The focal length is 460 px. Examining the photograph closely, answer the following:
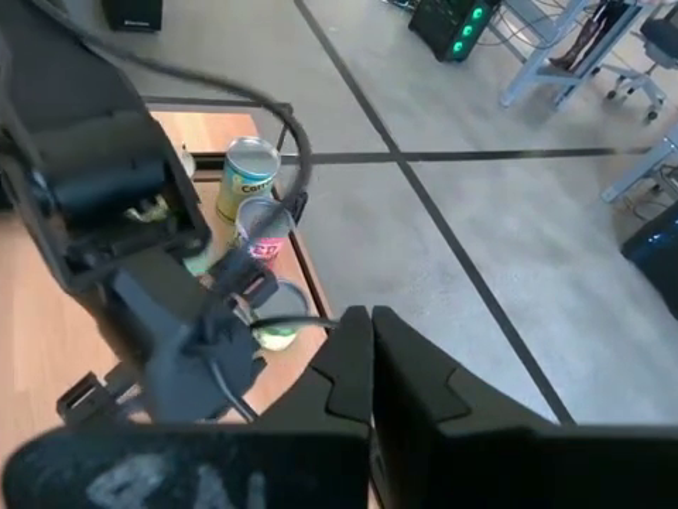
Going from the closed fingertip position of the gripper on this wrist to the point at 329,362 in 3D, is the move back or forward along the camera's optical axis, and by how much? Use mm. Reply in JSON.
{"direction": "back", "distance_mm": 34}

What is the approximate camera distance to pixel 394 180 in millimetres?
2373

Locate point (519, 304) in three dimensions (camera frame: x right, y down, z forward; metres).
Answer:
(0.817, 0.228, 2.124)

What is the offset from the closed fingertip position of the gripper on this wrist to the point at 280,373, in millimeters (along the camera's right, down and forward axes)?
(-71, 115, 400)

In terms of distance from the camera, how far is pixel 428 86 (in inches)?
124.53

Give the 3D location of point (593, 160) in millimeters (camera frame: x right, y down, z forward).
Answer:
(1789, -661, 3283)

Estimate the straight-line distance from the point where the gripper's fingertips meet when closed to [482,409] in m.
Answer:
0.050

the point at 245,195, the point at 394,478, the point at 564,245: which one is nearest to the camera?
the point at 394,478

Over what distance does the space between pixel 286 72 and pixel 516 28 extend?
7.657 feet

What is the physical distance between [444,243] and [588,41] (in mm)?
2328

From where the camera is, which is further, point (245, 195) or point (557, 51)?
point (557, 51)

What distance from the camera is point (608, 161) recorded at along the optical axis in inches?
131.51

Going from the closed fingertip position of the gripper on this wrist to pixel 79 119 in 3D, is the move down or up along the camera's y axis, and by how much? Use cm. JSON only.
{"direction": "up", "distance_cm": 8.2}

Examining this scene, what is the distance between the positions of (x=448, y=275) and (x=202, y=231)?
75.20 inches

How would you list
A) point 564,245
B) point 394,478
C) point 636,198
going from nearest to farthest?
point 394,478 → point 564,245 → point 636,198

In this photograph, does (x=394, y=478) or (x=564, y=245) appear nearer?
(x=394, y=478)

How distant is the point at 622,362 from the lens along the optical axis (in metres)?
2.129

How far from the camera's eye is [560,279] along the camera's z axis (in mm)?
2341

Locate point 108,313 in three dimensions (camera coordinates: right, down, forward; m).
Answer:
(-0.117, 0.030, 0.226)

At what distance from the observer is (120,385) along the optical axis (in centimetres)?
32.0

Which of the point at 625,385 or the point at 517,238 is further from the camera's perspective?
the point at 517,238

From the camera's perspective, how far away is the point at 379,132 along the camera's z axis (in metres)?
2.613

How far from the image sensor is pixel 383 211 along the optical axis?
2.193 metres

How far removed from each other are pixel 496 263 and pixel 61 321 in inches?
80.51

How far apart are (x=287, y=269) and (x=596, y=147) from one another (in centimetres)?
354.8

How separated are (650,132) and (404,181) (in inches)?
111.13

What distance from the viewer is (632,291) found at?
2489mm
